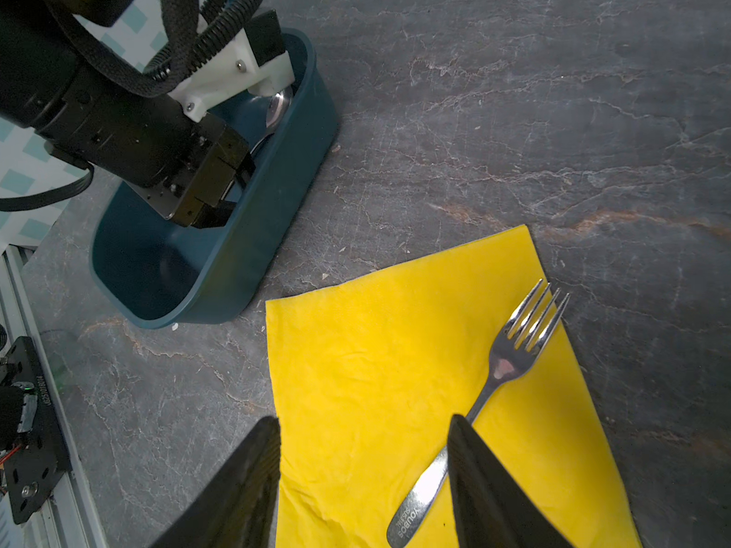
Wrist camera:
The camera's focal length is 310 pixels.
whats closer to the camera the fork located at column 497, row 370 or the point at column 486, row 507 -> The point at column 486, row 507.
whats closer to the camera the point at column 396, row 30 or the point at column 640, row 451 -> The point at column 640, row 451.
whats closer to the camera the point at column 600, row 491 or the point at column 626, row 84 -> The point at column 600, row 491.
whats closer to the camera the point at column 564, row 281 or the point at column 303, row 456 -> The point at column 564, row 281.
need distance the point at column 303, row 456 to the fork located at column 497, row 370
A rough figure will do. -> About 140 mm.
